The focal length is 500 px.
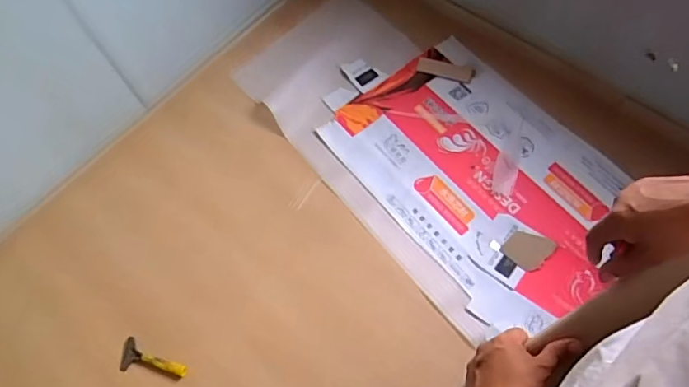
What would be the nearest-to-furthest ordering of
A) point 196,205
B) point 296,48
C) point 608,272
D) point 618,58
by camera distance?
1. point 608,272
2. point 618,58
3. point 196,205
4. point 296,48

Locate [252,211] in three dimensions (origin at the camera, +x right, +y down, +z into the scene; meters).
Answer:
(-0.308, 0.059, 1.667)

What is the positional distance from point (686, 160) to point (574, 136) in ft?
1.338

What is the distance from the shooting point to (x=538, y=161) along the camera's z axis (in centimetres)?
162.9

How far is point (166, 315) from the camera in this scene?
60.74 inches

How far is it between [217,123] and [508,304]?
1141 mm

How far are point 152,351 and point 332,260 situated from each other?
0.616 m

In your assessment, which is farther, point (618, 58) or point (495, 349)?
point (618, 58)

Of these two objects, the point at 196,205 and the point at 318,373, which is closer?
the point at 318,373

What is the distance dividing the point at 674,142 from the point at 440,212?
83.1 cm

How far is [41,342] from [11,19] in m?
0.971

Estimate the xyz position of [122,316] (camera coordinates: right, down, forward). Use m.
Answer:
(-0.696, 0.386, 1.559)

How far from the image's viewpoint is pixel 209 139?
5.705 feet

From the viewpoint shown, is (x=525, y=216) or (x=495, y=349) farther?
(x=525, y=216)

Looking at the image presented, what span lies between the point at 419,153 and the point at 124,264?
103.9cm

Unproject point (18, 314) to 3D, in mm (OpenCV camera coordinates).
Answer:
(-1040, 388, 1586)

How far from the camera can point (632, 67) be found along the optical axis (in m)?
1.470

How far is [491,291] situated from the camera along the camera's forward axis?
150.0 cm

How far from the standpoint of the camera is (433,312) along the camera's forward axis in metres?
1.504

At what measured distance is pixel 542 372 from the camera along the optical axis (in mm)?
532

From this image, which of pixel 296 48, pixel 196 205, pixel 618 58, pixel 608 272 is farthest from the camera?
pixel 296 48

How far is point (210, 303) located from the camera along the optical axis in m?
1.546

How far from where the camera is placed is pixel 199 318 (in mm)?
1532
